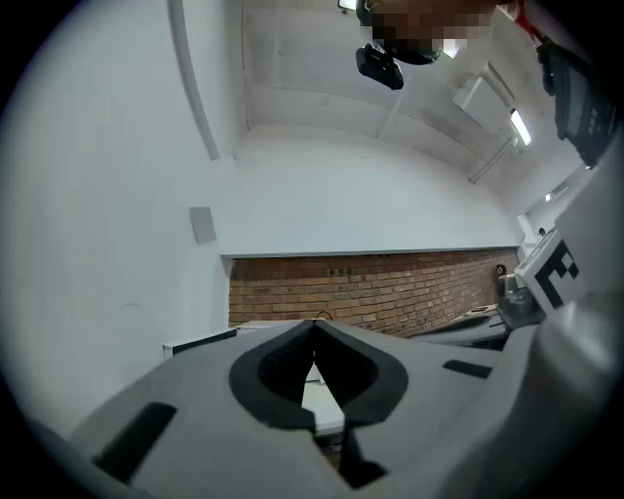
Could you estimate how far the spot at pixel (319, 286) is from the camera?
100.0 centimetres.
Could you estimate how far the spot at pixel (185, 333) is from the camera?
57.5 centimetres.
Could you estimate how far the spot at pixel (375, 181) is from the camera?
127.8 centimetres.
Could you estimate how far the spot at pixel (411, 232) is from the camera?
110.9 centimetres.
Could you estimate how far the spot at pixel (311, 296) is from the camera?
96.5 centimetres.
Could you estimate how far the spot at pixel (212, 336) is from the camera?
35.8 centimetres.
